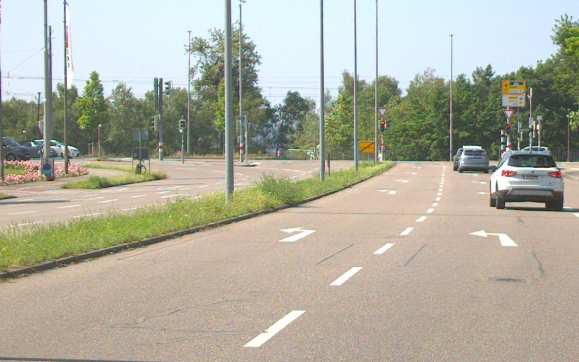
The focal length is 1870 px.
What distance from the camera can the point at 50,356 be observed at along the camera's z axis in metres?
13.2

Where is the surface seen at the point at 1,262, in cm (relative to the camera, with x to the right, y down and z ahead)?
(-310, 87, 2033)

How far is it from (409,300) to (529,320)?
2.16 m

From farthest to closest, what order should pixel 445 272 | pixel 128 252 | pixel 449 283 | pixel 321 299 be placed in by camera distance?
pixel 128 252, pixel 445 272, pixel 449 283, pixel 321 299

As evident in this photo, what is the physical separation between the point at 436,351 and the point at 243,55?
29214 millimetres

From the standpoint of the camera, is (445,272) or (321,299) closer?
(321,299)

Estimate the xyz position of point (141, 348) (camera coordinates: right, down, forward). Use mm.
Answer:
(-1086, 1221, 13786)

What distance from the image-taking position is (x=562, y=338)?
49.2 ft

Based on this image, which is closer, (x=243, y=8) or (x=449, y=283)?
(x=449, y=283)

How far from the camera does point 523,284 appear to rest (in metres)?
20.4

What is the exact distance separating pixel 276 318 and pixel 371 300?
6.82 ft

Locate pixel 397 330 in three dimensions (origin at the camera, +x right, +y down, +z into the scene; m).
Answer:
(0.89, 1.22, 15.33)

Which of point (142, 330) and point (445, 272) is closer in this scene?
point (142, 330)

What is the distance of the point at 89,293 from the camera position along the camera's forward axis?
18328mm

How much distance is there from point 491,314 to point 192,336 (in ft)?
10.9

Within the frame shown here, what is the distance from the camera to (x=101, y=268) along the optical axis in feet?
71.2

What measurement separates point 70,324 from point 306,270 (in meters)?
7.04

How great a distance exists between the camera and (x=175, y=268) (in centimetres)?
2202

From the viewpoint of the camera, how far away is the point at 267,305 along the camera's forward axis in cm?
1755

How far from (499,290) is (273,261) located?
15.0 ft

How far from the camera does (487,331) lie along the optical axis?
15478 millimetres

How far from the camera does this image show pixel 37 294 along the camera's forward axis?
18.2 m

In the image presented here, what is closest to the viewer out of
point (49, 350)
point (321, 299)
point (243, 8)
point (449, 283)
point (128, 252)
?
point (49, 350)
